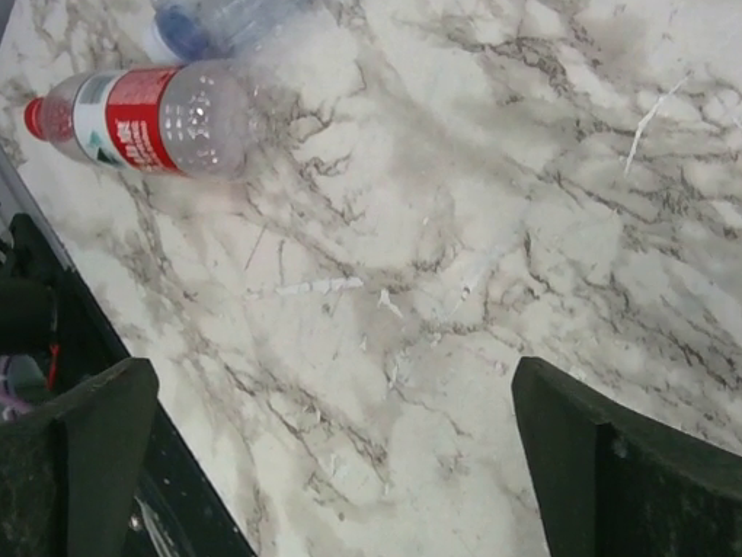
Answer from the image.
1. To centre the red-labelled bottle @ column 152, row 119 in the photo, should the camera be panned left or right?
A. right
B. left
B
2. With sorted(objs, key=lambda o: -o.x), would the red cap @ column 35, row 103 appear after or before a detection at the image's centre column?
A. after
B. before
A
3. In the camera's view, which way, right or left, should the red cap @ column 35, row 103 be pushed to move it toward the gripper?
A. left
B. right
B
